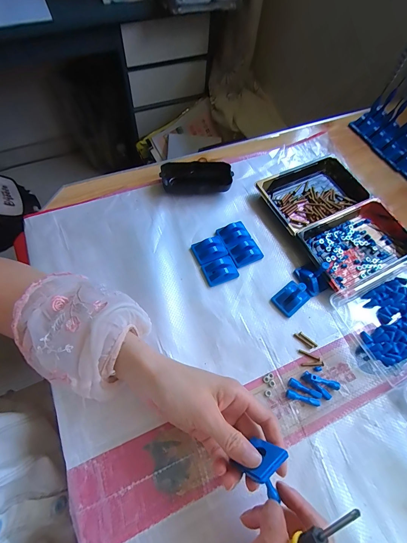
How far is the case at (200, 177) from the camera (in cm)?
44.1
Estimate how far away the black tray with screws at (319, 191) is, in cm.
45.0
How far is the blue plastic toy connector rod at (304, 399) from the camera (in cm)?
31.8
